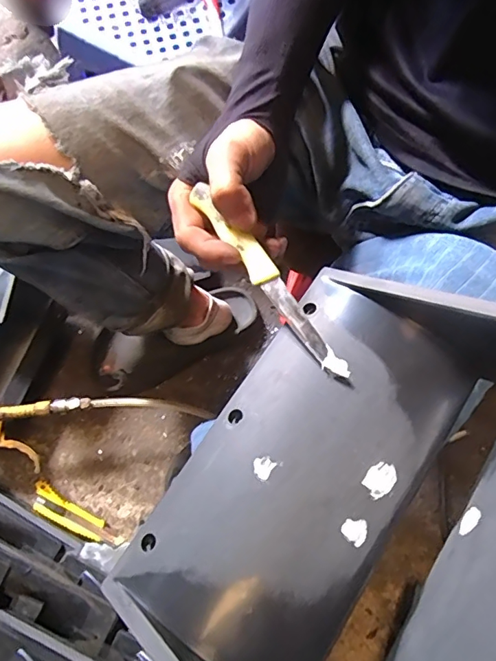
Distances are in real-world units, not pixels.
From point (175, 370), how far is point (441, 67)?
21.51 inches

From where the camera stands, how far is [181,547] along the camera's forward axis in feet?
0.840

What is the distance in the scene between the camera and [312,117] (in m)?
0.415

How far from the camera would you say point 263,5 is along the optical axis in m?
0.342

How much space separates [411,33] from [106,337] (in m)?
0.594

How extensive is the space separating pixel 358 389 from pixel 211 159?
17.1 cm

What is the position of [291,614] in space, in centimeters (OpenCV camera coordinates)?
(2.3, 14.8, 24.3)

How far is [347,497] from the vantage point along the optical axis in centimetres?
26.0

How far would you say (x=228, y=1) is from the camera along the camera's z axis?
0.637 meters

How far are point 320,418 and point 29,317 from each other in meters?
0.548

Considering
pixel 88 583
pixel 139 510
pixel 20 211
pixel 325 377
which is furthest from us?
pixel 139 510

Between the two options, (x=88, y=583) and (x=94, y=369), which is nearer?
(x=88, y=583)

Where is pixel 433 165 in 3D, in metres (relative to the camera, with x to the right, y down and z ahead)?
(0.149, -0.132, 0.376)

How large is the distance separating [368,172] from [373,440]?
21.4 cm

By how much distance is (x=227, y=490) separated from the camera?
0.264m

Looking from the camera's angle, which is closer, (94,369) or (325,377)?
(325,377)

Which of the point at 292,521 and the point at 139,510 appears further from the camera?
the point at 139,510

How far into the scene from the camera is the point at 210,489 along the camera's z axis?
0.266 meters

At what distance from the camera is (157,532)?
264mm

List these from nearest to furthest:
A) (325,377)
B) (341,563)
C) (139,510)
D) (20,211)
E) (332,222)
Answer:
(341,563) < (325,377) < (20,211) < (332,222) < (139,510)

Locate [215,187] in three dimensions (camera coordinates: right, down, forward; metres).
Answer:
(-0.020, -0.088, 0.288)

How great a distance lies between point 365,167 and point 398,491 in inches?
9.60

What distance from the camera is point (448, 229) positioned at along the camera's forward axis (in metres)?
0.360
